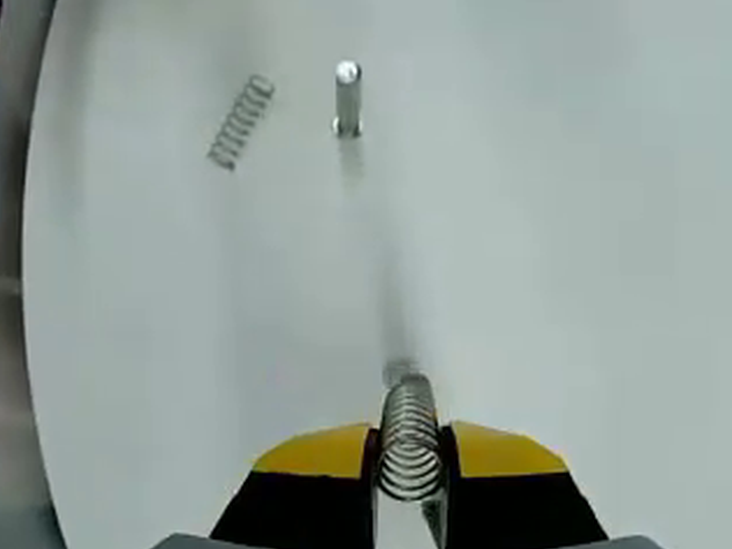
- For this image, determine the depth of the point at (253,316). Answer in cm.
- 23.9cm
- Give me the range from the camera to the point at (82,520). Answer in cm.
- 21.9cm
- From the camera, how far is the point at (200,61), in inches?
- 10.2in
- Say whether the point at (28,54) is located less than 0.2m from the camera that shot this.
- nope
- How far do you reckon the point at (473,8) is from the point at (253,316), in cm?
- 22.6cm
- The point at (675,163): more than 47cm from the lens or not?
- nope
